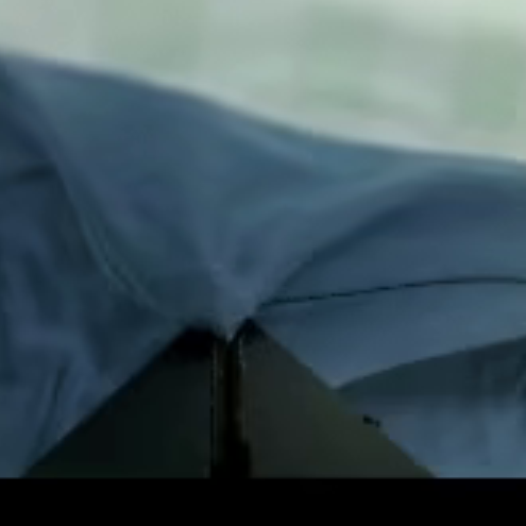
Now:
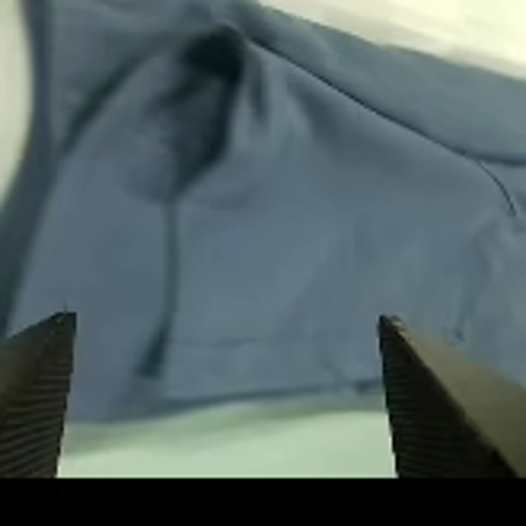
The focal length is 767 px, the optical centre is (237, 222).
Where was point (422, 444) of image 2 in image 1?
on the gripper
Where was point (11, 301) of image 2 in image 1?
out of view
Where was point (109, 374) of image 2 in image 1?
out of view
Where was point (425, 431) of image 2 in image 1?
on the gripper
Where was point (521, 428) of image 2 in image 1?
on the gripper
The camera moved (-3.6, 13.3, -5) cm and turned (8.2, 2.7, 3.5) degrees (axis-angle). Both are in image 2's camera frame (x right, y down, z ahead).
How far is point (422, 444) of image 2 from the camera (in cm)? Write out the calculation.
Same point in image 1: it moves with the camera, so can't triangulate
Estimated depth: about 10.1 cm
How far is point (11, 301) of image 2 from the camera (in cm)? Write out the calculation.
Same point in image 1: out of view, so can't triangulate
Estimated depth: about 28.9 cm
